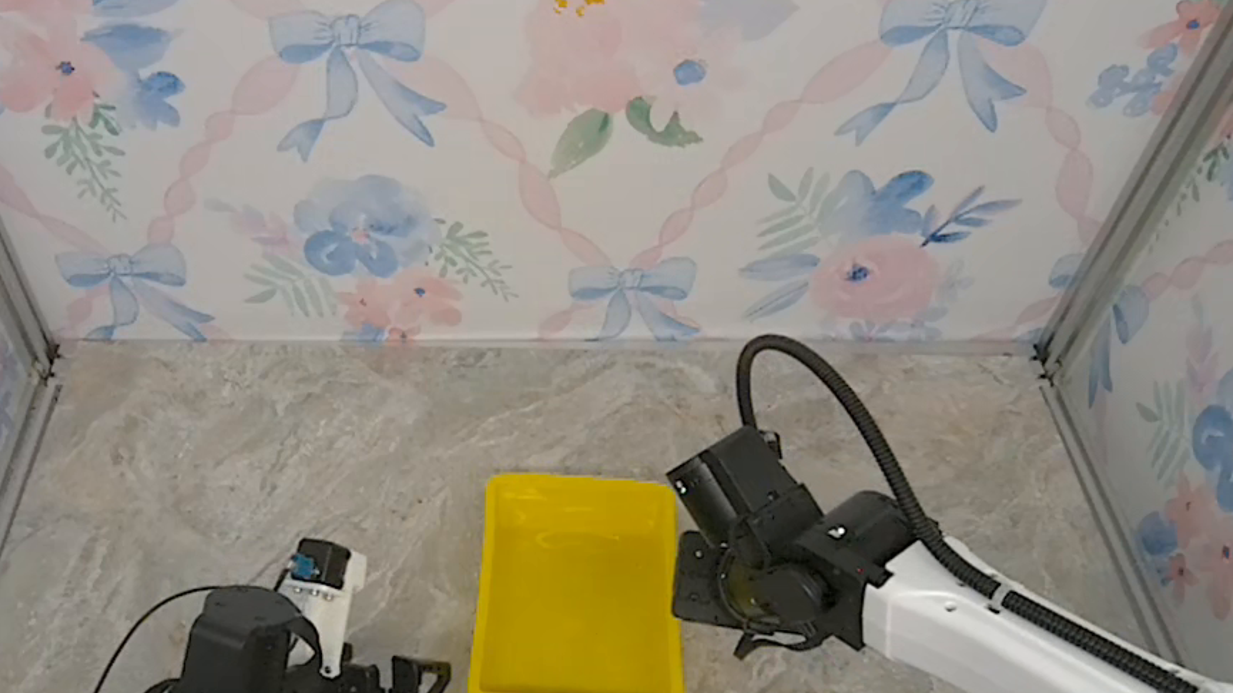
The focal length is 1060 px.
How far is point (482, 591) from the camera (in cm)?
94.6
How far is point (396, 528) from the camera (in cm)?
107.1
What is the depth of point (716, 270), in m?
1.18
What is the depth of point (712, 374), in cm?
120.6
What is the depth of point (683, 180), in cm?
109.0
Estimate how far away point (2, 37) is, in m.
0.97
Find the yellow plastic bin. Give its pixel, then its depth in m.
(576, 639), 0.994 m
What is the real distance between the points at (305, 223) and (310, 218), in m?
0.009
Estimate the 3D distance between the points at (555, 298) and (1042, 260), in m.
0.54
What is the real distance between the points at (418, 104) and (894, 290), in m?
0.57
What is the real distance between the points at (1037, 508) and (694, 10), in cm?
60.1
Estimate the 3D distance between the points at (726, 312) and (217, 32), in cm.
62.2
